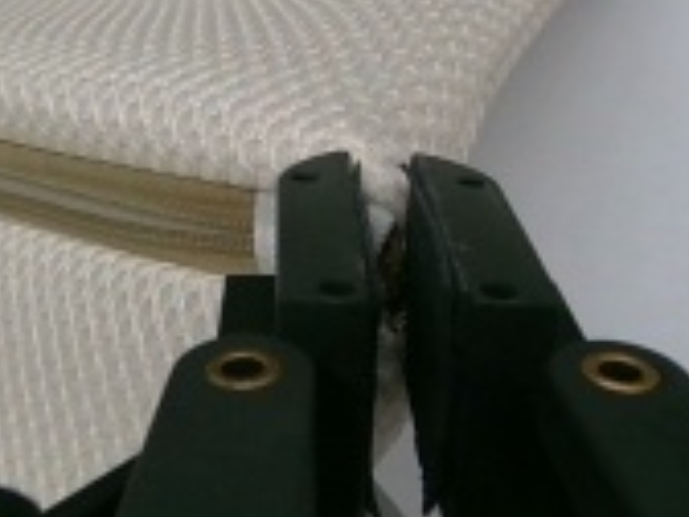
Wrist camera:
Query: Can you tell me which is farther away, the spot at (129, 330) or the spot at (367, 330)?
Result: Between the spot at (129, 330) and the spot at (367, 330), the more distant from the lens is the spot at (129, 330).
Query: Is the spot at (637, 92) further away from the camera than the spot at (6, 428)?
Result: yes
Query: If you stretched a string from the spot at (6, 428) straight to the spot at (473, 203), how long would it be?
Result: Measured point to point, the spot at (6, 428) and the spot at (473, 203) are 9.6 centimeters apart.
